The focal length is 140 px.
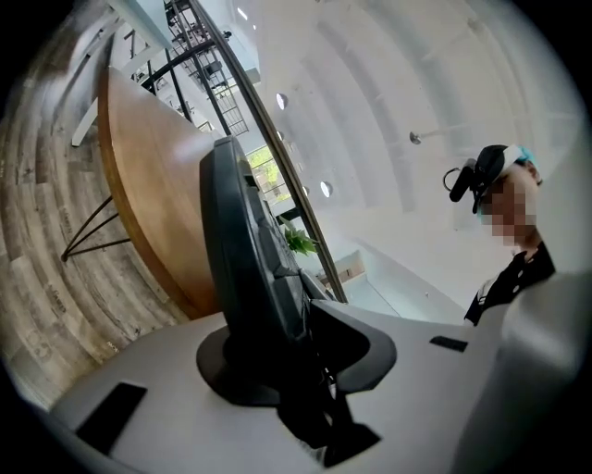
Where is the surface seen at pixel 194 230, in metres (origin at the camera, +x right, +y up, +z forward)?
(-0.161, 0.005, 0.197)

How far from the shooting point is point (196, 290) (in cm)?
13.3

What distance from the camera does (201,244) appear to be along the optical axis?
0.618ft

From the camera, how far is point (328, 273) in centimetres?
93.8

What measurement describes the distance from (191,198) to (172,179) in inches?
2.00

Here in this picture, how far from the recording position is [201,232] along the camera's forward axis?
0.213 meters

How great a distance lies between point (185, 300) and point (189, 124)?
49.8 cm

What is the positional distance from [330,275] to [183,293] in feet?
3.049

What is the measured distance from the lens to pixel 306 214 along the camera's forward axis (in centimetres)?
78.8

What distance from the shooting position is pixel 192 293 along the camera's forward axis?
0.409 feet

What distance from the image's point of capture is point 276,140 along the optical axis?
659 mm

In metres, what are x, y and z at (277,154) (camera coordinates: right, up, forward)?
(-0.096, 0.430, 0.685)

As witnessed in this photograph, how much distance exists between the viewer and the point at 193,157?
28.1cm

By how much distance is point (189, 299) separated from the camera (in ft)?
0.382

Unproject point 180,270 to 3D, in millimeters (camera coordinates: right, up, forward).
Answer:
(-124, -40, 125)
